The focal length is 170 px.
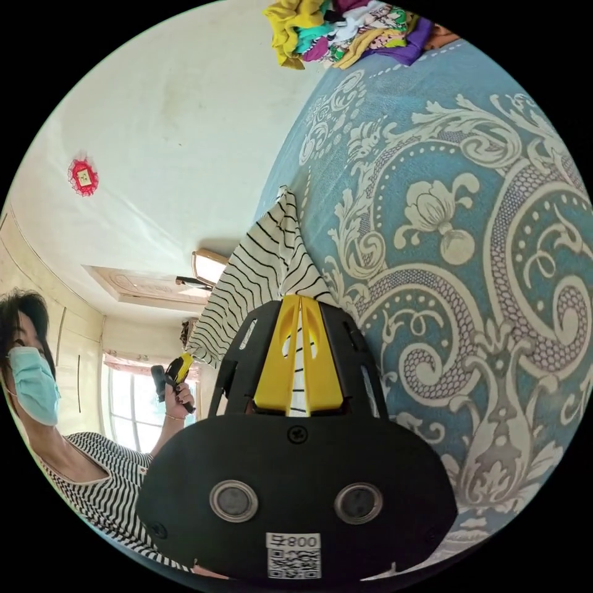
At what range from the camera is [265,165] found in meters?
0.76

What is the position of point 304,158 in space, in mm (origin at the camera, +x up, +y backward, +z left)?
(382, -371, -12)

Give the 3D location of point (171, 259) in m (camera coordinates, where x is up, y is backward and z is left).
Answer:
(0.418, -1.422, 1.277)

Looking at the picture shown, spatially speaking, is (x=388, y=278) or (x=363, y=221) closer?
(x=388, y=278)

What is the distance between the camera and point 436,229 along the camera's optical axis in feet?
0.31

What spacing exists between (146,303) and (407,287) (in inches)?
144.19

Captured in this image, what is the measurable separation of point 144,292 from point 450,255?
11.268 feet

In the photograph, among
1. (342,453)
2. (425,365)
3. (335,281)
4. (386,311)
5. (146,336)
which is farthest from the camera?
(146,336)

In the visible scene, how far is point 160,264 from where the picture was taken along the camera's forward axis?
1468mm

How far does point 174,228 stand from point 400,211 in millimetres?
1512

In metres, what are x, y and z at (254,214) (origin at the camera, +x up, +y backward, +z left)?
(0.597, -1.080, 0.312)

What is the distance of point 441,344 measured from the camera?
3.44 inches

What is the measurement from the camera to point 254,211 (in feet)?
3.45

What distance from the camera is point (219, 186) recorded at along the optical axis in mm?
837

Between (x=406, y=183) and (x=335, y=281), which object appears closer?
(x=406, y=183)

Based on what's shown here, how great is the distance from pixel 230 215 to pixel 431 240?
4.102ft

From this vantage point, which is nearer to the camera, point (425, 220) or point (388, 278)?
point (425, 220)

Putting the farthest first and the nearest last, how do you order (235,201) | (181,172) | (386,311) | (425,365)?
1. (235,201)
2. (181,172)
3. (386,311)
4. (425,365)

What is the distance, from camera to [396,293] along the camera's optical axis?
127mm

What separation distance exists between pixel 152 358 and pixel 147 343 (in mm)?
386

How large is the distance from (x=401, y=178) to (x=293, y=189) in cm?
38.3

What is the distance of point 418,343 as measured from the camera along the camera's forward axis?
0.341 feet

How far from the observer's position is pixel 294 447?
4.1 centimetres
